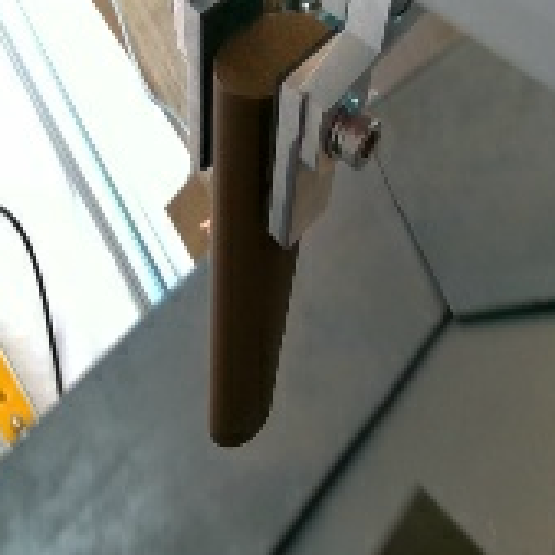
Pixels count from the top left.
[INFO] camera range to the spot at pixel column 339, row 517: 357 mm
[INFO] farther object (the spot at pixel column 41, row 21 | the spot at pixel column 178, row 487): The spot at pixel column 41, row 21
[INFO] the spot at pixel column 228, row 369 observed depth: 185 mm
[INFO] straight-line distance the spot at pixel column 228, row 369 to the spot at pixel column 238, row 195: 68 mm
[INFO] distance camera to the spot at pixel column 310, row 149: 108 mm
[INFO] the spot at pixel column 238, row 195 camera depth: 131 mm
[INFO] lens-to-spot at pixel column 116, row 175 distance: 536 mm
[INFO] spatial distance the spot at pixel column 178, row 487 to the spot at pixel column 41, row 21: 391 mm
